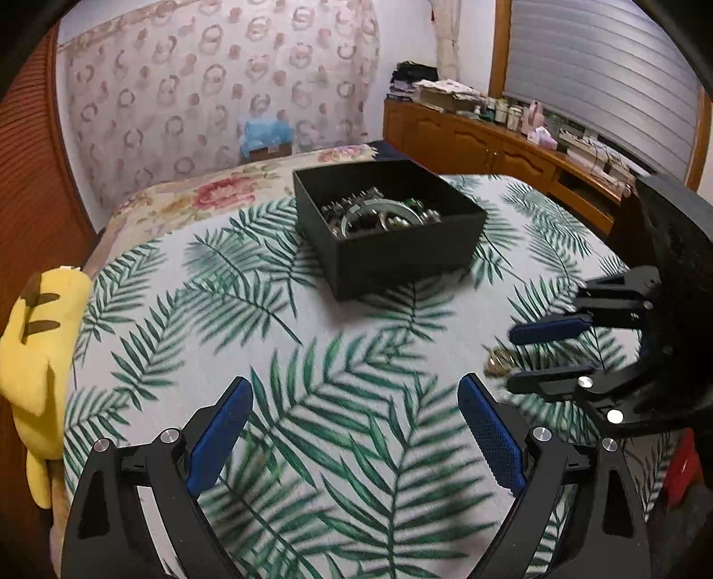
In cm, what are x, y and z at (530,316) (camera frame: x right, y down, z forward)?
(14.5, 1.1, 19.6)

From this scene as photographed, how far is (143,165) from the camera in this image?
1306mm

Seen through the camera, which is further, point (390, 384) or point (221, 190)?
point (221, 190)

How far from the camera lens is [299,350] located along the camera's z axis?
0.564ft

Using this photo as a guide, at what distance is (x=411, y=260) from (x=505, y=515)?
18.1cm

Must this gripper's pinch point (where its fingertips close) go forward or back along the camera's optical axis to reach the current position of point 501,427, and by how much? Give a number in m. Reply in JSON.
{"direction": "back", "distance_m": 0.056}

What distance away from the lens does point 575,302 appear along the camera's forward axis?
14.5 cm

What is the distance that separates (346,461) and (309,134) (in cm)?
216.1

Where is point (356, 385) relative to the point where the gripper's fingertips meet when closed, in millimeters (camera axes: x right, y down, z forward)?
(0, 14, 27)

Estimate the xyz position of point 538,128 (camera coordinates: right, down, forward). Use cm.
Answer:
(94.7, -91.2, 97.5)

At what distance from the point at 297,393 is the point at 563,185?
139.7 centimetres

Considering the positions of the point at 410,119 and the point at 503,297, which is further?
the point at 410,119

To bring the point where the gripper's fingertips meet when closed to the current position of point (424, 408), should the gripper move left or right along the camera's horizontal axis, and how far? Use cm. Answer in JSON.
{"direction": "right", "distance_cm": 4.0}

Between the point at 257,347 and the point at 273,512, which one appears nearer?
the point at 273,512

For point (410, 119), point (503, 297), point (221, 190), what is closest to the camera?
point (503, 297)

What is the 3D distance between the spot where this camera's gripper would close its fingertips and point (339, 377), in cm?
3.3

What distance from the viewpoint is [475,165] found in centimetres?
134.9

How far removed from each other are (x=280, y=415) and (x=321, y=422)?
0.024m

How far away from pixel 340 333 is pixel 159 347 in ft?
0.453

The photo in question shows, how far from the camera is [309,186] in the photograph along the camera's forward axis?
24.6 cm

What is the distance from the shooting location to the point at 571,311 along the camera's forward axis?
0.143 meters

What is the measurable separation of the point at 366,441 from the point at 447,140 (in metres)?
1.825

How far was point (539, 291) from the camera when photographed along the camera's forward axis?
0.711 ft

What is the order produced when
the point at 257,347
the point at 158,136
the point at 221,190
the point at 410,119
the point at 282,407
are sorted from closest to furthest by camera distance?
the point at 282,407 → the point at 257,347 → the point at 221,190 → the point at 158,136 → the point at 410,119

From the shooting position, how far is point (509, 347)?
6.92 inches

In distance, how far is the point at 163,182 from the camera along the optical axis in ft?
4.844

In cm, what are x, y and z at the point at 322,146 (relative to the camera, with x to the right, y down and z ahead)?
(-26.4, -121.5, 187.2)
